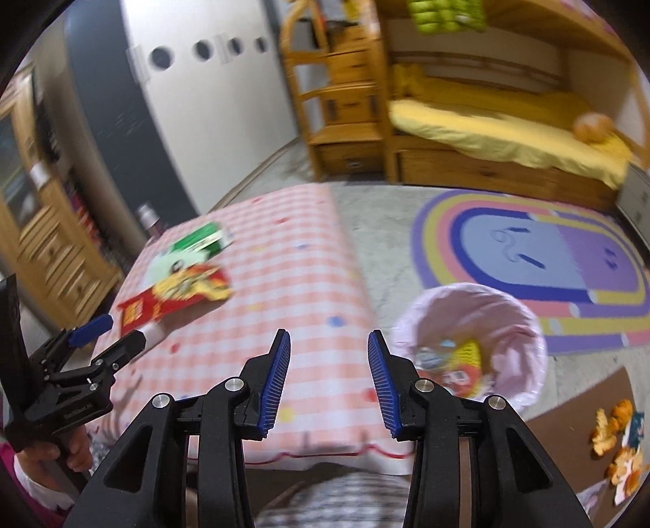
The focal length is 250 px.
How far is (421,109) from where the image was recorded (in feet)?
3.55

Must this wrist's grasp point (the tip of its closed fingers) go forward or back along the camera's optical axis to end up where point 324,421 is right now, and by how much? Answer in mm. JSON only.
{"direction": "forward", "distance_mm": 50}

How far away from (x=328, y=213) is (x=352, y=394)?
1.020 ft

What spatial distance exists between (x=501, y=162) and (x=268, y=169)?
5.526 ft

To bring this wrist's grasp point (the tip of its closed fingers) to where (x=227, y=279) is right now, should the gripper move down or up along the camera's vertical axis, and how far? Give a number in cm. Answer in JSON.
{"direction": "up", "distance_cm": 3.2}

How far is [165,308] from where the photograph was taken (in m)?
0.27

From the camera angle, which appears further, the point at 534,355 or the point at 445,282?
the point at 445,282

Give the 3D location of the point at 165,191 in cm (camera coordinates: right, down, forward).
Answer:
(-86.5, -45.0, 107.3)

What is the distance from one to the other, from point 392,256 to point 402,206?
1.153ft

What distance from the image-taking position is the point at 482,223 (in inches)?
36.63

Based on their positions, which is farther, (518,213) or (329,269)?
(518,213)

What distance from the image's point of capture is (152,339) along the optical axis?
0.26m

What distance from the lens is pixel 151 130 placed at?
2.882 feet

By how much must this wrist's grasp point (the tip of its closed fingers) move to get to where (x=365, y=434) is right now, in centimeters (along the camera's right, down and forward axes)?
(2.9, 9.1, 4.2)

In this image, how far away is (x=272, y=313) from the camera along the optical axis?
27.0 cm

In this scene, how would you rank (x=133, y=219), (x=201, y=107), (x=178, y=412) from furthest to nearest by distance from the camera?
(x=201, y=107)
(x=133, y=219)
(x=178, y=412)

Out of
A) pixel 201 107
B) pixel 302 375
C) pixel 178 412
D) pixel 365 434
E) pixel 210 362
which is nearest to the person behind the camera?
pixel 178 412

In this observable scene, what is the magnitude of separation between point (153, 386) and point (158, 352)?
4.9 cm

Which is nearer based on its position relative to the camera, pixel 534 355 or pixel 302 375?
pixel 302 375

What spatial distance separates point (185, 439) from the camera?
62 millimetres

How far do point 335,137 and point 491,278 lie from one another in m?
1.07

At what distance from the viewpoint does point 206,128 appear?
48.54 inches

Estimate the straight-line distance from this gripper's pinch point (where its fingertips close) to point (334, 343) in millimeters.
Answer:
110

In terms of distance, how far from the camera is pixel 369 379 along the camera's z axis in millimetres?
214

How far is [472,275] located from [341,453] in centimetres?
78.0

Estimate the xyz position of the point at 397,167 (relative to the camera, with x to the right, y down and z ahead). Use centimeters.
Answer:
(37.1, -57.7, 121.4)

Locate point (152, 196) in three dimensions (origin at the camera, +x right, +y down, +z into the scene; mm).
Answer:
(-896, -408, 1004)
